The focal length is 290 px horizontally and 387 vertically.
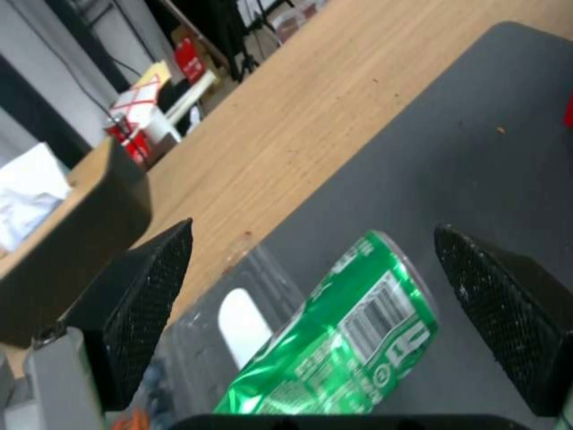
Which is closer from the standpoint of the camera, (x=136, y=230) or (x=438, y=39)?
(x=438, y=39)

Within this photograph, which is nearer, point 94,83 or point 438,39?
point 438,39

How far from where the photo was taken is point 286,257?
27.3 centimetres

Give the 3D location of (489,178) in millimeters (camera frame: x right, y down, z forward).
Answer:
(155, -21, 221)

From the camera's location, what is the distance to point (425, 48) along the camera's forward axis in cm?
32.2

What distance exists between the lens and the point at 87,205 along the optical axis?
350 millimetres

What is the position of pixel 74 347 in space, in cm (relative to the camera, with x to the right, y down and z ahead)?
(-4.8, 2.2, 6.3)

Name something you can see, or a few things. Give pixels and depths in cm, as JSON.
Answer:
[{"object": "green can", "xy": [334, 347], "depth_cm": 15.5}, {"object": "mat", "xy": [453, 155], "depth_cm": 24.4}]

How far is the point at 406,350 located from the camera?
155 millimetres

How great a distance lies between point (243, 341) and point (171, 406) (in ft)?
0.23

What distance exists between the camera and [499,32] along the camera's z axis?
283 mm

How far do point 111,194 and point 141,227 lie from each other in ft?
0.17

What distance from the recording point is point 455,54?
297mm

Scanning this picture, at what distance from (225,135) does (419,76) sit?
0.26m

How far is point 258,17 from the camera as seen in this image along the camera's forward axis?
2254mm

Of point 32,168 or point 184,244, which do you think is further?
point 32,168

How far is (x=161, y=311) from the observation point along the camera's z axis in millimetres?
94

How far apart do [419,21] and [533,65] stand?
0.14 m
